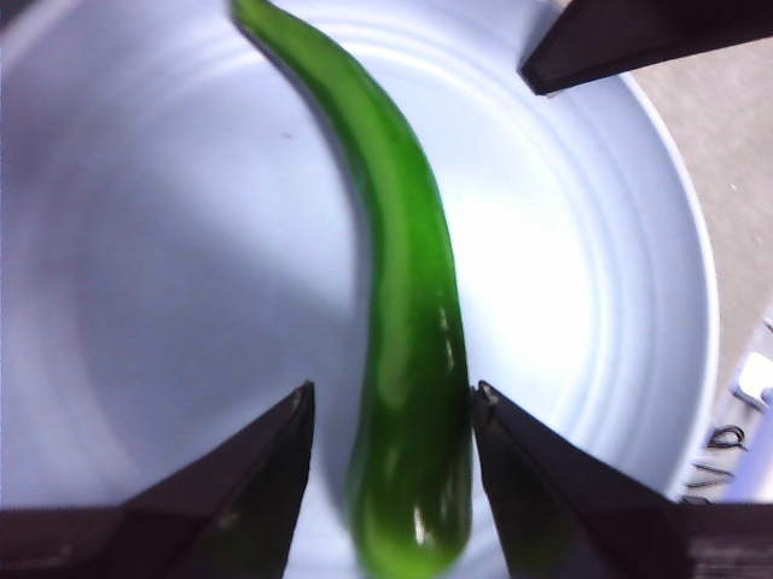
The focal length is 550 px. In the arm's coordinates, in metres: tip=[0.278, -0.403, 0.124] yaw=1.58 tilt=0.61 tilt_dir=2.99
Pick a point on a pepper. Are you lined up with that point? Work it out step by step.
Pepper: pixel (405, 350)
Going straight down, the gripper lands at: (387, 404)
Error right in the picture ≈ 0.006 m
Error up in the picture ≈ 0.015 m
Picture right, in the arm's axes = (cos(yaw), sin(yaw)) = (cos(1.58), sin(1.58)) = (-0.009, 1.000)
Picture up, in the arm's axes = (-sin(yaw), cos(yaw)) = (-1.000, -0.009)
Move = error right × picture right + error up × picture up = 0.006 × (-0.009, 1.000) + 0.015 × (-1.000, -0.009) = (-0.015, 0.006) m
Target = tip + move = (0.278, -0.403) + (-0.015, 0.006) = (0.263, -0.397) m
Length of the move = √((-0.015)² + 0.006²) = 0.016 m
Lined up (within 0.02 m)? 0.016 < 0.02, so yes
